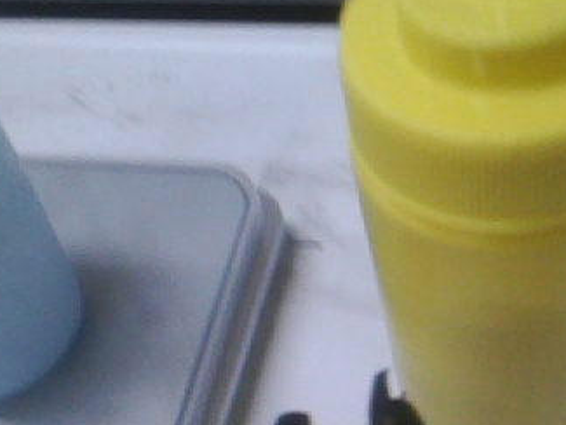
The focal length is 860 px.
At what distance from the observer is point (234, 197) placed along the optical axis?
316 mm

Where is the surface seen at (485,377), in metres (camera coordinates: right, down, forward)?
(0.044, 0.036, 0.184)

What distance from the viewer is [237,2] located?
1.441ft

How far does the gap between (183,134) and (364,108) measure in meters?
0.257

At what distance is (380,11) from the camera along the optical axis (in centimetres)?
15.8

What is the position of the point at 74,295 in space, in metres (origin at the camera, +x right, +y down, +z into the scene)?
(-0.068, 0.027, 0.284)

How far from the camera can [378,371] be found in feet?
0.976

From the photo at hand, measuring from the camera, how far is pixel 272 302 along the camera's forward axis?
12.89 inches

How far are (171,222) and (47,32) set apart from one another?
8.21 inches

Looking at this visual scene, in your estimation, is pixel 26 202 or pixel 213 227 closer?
pixel 26 202

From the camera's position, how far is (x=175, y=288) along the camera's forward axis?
0.962ft

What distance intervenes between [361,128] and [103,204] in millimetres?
189

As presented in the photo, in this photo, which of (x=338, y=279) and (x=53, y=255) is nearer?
(x=53, y=255)

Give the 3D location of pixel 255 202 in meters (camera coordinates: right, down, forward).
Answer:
(-0.010, -0.003, 0.314)

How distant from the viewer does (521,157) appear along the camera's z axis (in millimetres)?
136

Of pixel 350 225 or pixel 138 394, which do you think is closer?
pixel 138 394

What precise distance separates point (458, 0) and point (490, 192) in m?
0.032

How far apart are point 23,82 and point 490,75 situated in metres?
0.357

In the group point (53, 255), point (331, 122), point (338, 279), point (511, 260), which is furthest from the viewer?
point (331, 122)

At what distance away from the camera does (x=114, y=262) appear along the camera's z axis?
12.03 inches

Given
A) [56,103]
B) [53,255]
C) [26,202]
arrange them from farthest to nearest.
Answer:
1. [56,103]
2. [53,255]
3. [26,202]

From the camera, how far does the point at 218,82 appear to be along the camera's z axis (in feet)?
1.377

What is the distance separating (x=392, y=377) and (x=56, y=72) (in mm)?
254
